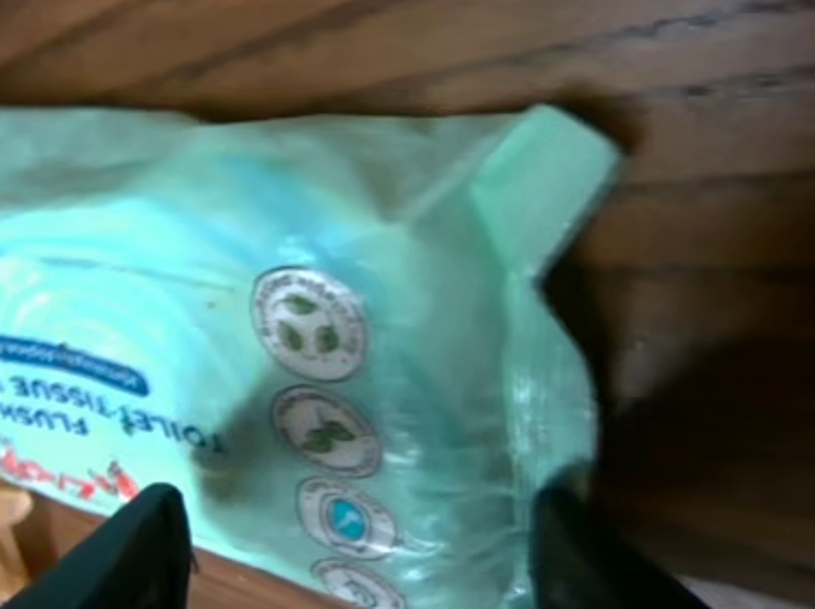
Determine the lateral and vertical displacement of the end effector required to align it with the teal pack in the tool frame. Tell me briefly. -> Move 1.6 cm left and 3.3 cm up.
